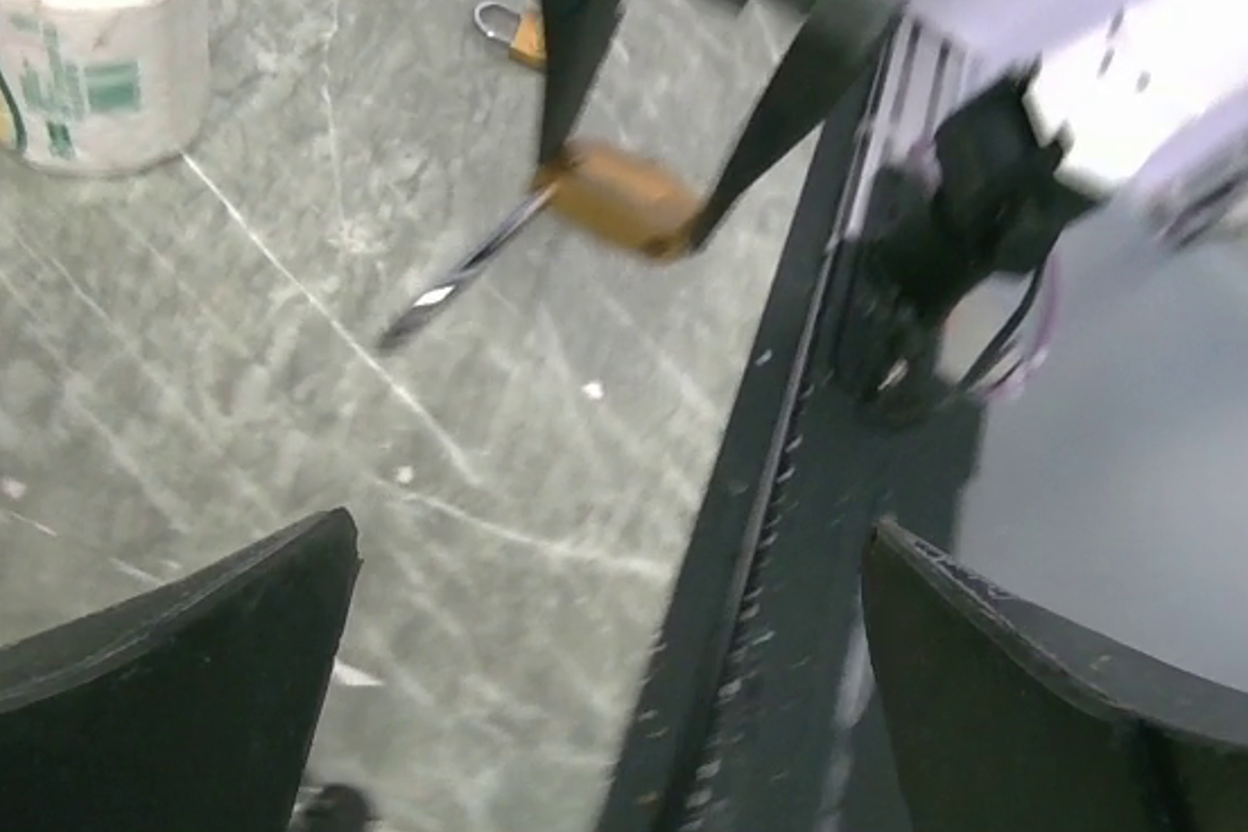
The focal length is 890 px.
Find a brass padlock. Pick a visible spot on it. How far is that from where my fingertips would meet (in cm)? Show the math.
Where the fingertips would meet: at (606, 540), depth ≈ 14.9 cm
Brass padlock: at (616, 193), depth ≈ 30.2 cm
Forward = object depth - fingertip depth = 30.2 - 14.9 = 15.3 cm
Right of the fingertips ≈ -0.3 cm
Down from the fingertips ≈ -10.0 cm
Distance = √(forward² + right² + down²) = √(15.3² + (-0.3)² + (-10.0)²) = 18.3 cm
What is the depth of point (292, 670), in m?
0.124
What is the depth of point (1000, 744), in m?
0.090
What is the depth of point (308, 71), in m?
0.450
